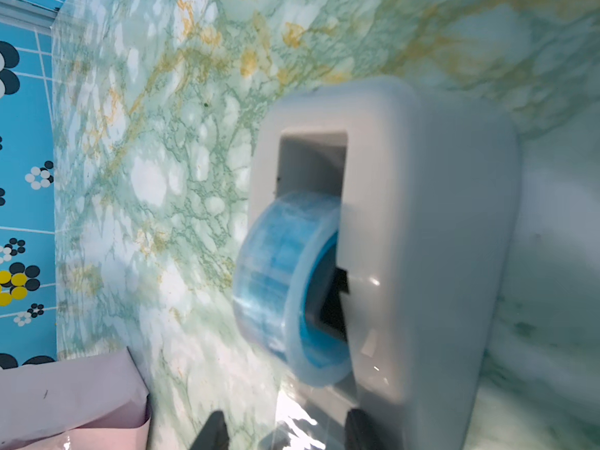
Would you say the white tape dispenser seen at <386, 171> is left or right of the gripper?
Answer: right
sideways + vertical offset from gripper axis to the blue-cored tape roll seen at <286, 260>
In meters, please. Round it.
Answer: right 0.00 m and up 0.05 m
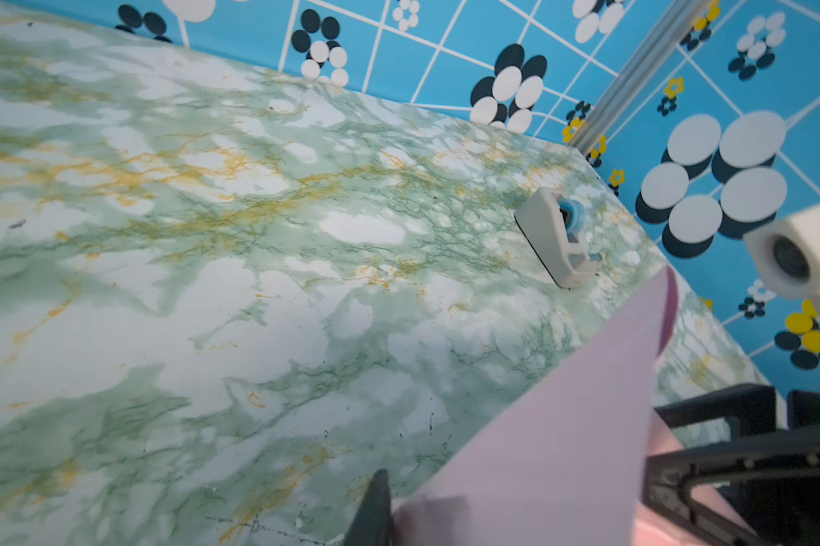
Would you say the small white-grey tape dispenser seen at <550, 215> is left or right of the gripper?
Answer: right
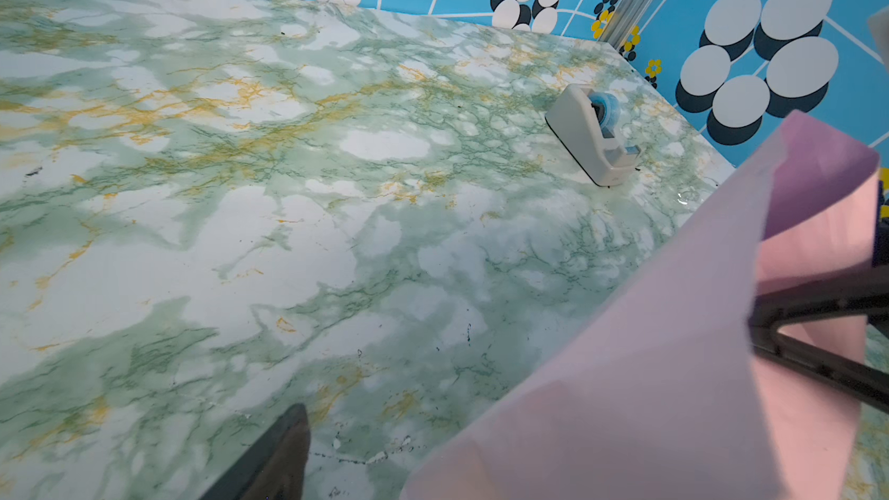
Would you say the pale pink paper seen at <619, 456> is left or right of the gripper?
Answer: right
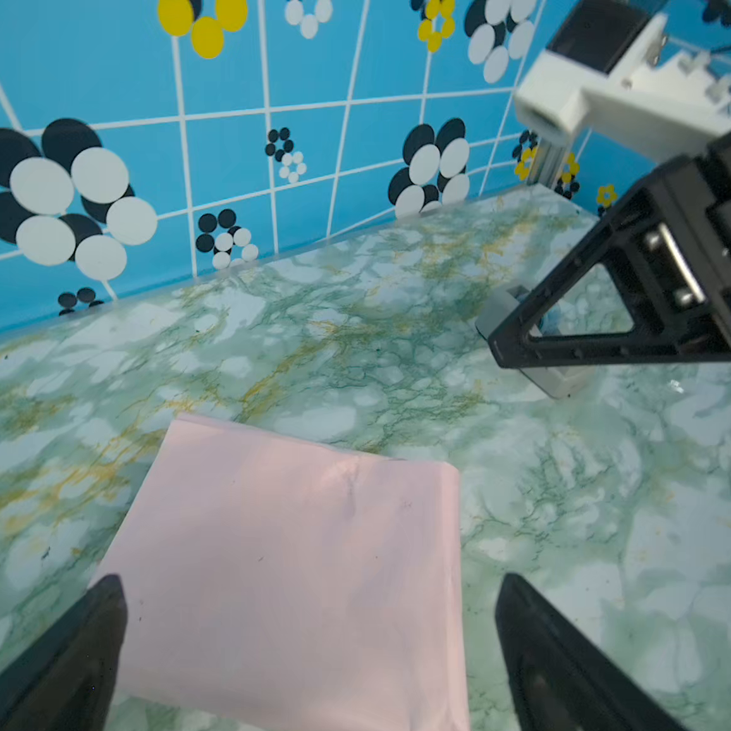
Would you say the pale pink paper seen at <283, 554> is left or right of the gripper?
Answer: left
